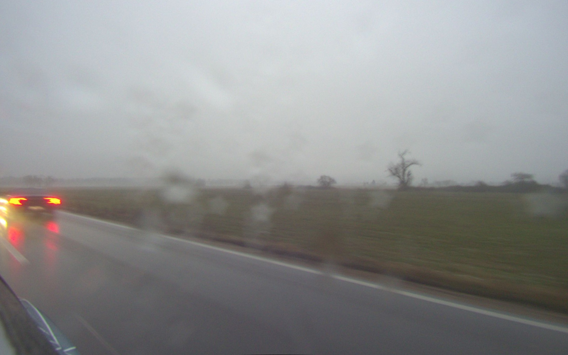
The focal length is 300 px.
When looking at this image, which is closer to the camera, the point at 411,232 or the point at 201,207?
the point at 411,232

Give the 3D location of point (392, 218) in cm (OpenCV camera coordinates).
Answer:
(866, 313, 2263)

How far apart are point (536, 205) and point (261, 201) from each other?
35213 millimetres

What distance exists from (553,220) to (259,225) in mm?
21551

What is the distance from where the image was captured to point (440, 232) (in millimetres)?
16075

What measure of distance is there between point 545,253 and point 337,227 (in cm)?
950

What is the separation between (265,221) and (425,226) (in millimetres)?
10538

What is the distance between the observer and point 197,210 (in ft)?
99.8

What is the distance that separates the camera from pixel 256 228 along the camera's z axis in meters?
17.9

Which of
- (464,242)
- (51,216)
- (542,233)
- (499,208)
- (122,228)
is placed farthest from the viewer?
(499,208)

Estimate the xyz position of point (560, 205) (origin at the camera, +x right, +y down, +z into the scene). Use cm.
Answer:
(3410, 341, 3585)

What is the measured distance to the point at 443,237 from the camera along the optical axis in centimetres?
1443

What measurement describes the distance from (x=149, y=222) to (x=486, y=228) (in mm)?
19314

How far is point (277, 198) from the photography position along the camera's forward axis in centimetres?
5495

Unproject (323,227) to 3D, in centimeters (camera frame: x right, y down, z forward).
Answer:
(270, 307, 1823)

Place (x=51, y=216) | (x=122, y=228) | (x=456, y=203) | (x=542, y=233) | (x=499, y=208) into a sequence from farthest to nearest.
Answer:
1. (x=456, y=203)
2. (x=499, y=208)
3. (x=542, y=233)
4. (x=51, y=216)
5. (x=122, y=228)

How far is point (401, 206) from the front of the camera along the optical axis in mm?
35314

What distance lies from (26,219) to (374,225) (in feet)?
58.9

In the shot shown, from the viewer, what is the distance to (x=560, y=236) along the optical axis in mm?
14720

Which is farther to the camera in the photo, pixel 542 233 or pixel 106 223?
pixel 542 233

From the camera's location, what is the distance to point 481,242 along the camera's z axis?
13610 millimetres

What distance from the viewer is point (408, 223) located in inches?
797

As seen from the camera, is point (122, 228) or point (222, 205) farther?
point (222, 205)
